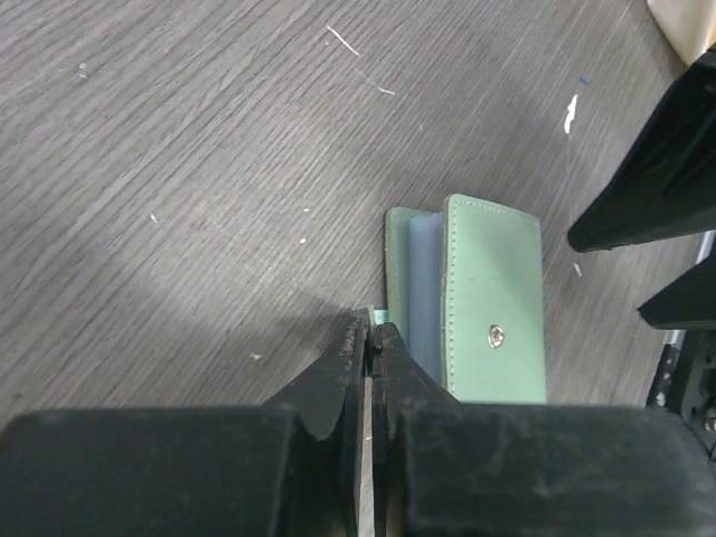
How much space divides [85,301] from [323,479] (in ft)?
0.393

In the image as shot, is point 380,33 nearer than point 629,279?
Yes

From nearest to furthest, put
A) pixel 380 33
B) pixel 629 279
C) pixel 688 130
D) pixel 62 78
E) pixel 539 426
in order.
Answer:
pixel 539 426, pixel 62 78, pixel 688 130, pixel 380 33, pixel 629 279

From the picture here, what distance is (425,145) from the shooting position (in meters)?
0.214

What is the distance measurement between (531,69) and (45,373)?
0.258 metres

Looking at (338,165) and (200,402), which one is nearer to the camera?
(200,402)

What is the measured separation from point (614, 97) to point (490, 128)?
0.401ft

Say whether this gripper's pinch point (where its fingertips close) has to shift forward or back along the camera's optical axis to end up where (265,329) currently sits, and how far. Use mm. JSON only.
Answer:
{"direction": "forward", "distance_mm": 19}

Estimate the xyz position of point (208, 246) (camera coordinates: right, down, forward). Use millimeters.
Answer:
(-49, -7, 161)

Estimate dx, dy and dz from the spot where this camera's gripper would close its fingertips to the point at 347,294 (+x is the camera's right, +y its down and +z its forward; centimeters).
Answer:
(-0.6, -0.9, 3.8)

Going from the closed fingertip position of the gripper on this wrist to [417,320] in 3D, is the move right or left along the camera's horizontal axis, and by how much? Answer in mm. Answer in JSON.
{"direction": "right", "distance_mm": 20}

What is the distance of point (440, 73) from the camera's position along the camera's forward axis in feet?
0.732

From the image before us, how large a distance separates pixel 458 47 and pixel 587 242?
0.113m

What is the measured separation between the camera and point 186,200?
15.9 centimetres

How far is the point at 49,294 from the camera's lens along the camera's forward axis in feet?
0.451

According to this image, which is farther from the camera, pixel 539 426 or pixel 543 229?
pixel 543 229

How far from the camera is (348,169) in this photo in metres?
0.192

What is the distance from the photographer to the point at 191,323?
6.15 inches

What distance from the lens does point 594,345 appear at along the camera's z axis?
0.264 m

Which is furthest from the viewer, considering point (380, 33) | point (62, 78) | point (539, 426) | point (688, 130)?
point (380, 33)

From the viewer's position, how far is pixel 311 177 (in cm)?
18.4

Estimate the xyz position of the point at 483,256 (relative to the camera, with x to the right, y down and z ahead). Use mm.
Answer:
(49, -5, 185)

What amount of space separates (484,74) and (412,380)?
196 mm

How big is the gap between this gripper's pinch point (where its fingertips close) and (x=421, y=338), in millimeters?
37

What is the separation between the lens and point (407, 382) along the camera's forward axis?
0.299 feet

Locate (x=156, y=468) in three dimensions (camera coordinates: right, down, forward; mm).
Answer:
(-13, 13, 31)

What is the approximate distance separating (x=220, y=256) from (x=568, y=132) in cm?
21.0
